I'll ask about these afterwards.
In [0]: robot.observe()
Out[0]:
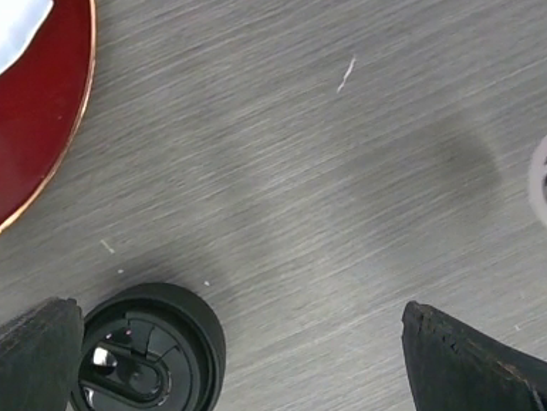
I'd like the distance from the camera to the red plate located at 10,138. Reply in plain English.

Looks like 0.338 m.

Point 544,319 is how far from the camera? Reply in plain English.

The depth is 0.377 m.

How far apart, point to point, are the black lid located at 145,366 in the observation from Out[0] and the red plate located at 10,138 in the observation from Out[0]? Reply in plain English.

Looks like 0.164 m.

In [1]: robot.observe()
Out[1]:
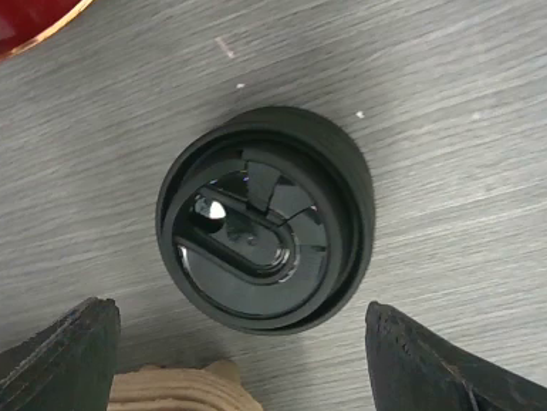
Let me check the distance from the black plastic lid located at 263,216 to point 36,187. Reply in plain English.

I'd say 0.148 m.

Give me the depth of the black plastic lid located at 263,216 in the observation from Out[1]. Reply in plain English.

Close to 0.208 m.

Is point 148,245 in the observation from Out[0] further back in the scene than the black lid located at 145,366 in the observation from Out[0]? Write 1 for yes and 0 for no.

1

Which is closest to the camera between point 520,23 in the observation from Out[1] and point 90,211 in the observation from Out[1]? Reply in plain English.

Point 520,23 in the observation from Out[1].

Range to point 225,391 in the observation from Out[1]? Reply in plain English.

0.258 m, roughly.

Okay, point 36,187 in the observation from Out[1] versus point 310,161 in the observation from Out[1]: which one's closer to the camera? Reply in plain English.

Point 310,161 in the observation from Out[1] is closer.

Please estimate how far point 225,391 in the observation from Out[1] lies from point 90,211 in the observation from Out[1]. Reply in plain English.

That's roughly 0.117 m.

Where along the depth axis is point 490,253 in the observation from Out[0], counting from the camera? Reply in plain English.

Somewhere near 0.372 m.

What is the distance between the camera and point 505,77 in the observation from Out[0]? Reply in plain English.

Estimated at 0.369 m.

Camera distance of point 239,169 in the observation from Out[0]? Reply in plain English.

The camera is 0.357 m from point 239,169 in the observation from Out[0].

